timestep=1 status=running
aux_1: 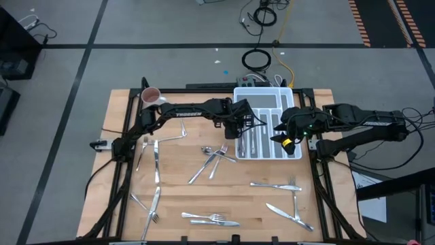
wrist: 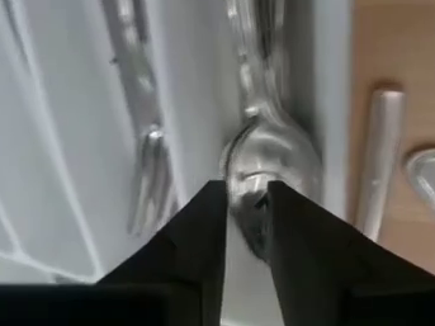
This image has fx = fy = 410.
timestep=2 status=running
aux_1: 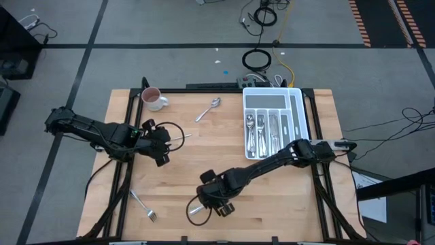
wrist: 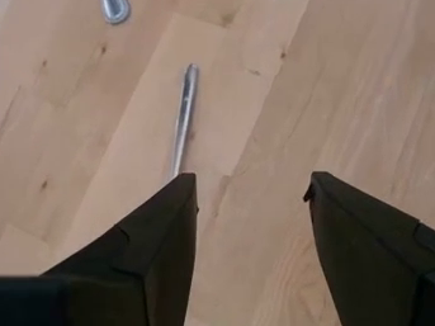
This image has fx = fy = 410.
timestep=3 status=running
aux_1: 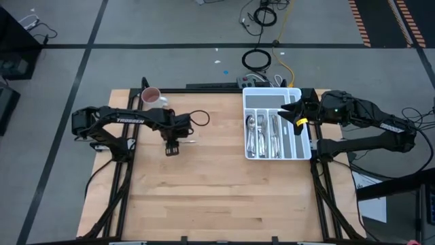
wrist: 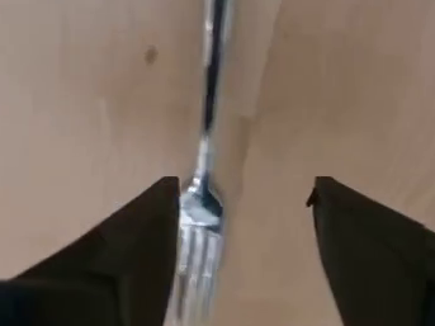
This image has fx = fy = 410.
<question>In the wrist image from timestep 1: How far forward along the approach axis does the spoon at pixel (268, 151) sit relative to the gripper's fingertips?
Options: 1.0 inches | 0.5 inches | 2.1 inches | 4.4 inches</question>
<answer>2.1 inches</answer>
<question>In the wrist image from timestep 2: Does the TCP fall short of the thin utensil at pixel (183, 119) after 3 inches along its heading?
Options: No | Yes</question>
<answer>Yes</answer>
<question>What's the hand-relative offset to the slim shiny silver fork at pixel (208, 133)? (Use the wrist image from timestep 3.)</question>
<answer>left: 0.5 inches, up: 0.1 inches, forward: 1.4 inches</answer>
